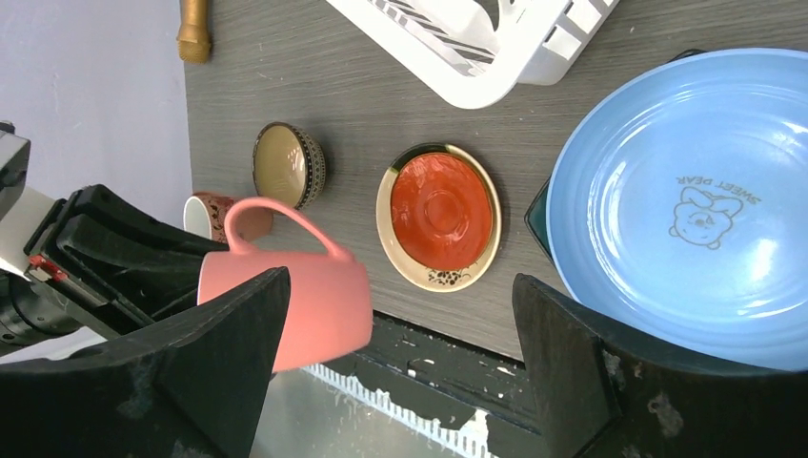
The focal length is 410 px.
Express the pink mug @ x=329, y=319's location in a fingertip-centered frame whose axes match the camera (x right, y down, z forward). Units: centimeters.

(-4.5, 3.9, 10.8)

